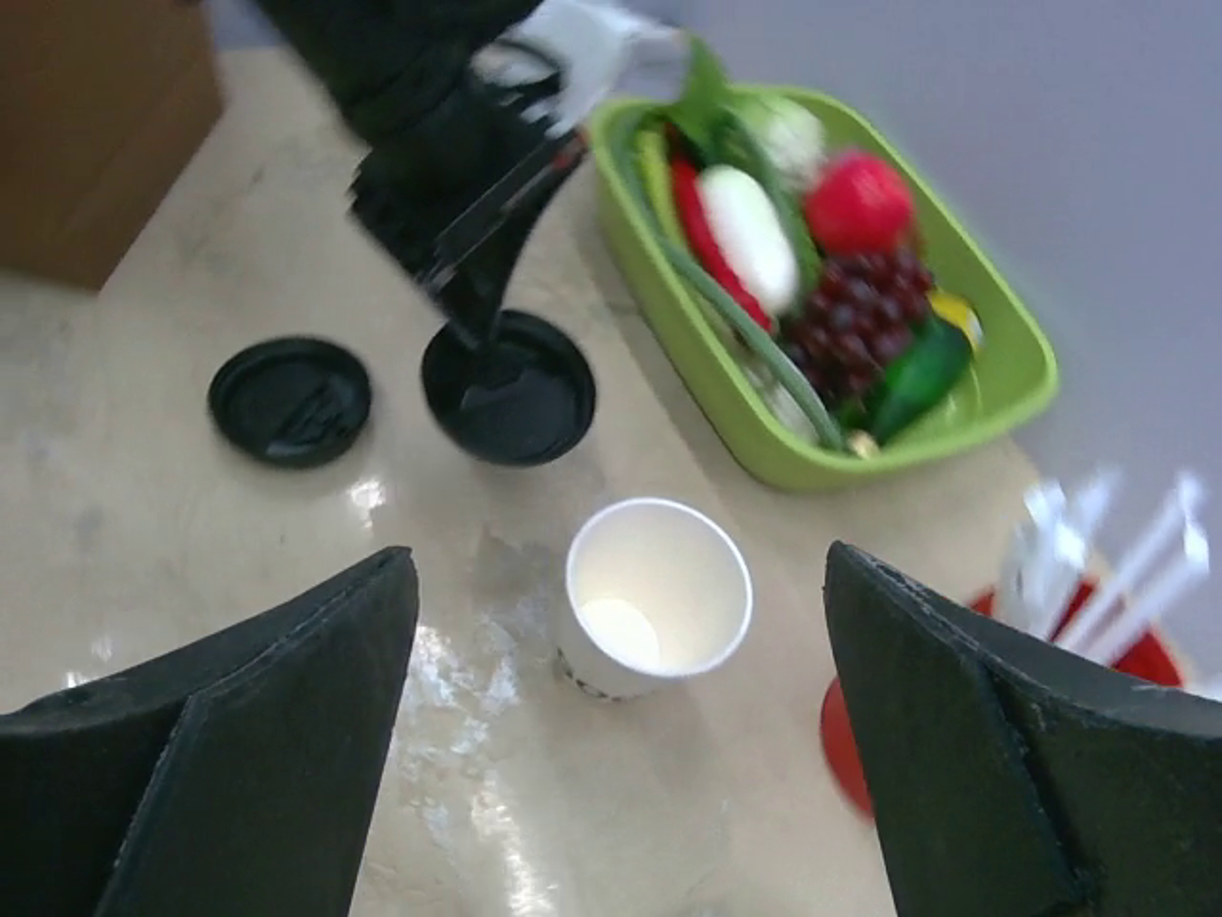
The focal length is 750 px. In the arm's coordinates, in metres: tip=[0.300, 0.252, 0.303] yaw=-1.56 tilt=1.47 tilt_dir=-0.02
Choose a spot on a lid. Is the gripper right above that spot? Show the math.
Lid: pixel (291, 400)
Spot straight below the gripper: (497, 810)
Offset right in the picture ~ -0.146 m
Offset up in the picture ~ 0.220 m
Picture right, in the arm's axes = (cos(yaw), sin(yaw)) = (cos(-1.56), sin(-1.56)) = (0.011, -1.000)
Picture up, in the arm's axes = (-sin(yaw), cos(yaw)) = (1.000, 0.011)
Move = offset right * picture right + offset up * picture up = -0.146 * (0.011, -1.000) + 0.220 * (1.000, 0.011) = (0.218, 0.148) m
Target = tip + move = (0.300, 0.252) + (0.218, 0.148) = (0.518, 0.400) m
Length of the move = sqrt(0.218**2 + 0.148**2) = 0.263 m
Lined up (within 0.02 m)? 0.263 >= 0.02, so no
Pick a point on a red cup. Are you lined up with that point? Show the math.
Red cup: pixel (1148, 660)
Spot straight below the gripper: (497, 810)
Offset right in the picture ~ 0.291 m
Offset up in the picture ~ 0.052 m
Picture right, in the arm's axes = (cos(yaw), sin(yaw)) = (cos(-1.56), sin(-1.56)) = (0.011, -1.000)
Picture up, in the arm's axes = (-sin(yaw), cos(yaw)) = (1.000, 0.011)
Move = offset right * picture right + offset up * picture up = 0.291 * (0.011, -1.000) + 0.052 * (1.000, 0.011) = (0.055, -0.290) m
Target = tip + move = (0.300, 0.252) + (0.055, -0.290) = (0.355, -0.038) m
Length of the move = sqrt(0.055**2 + (-0.290)**2) = 0.295 m
Lined up (within 0.02 m)? 0.295 >= 0.02, so no
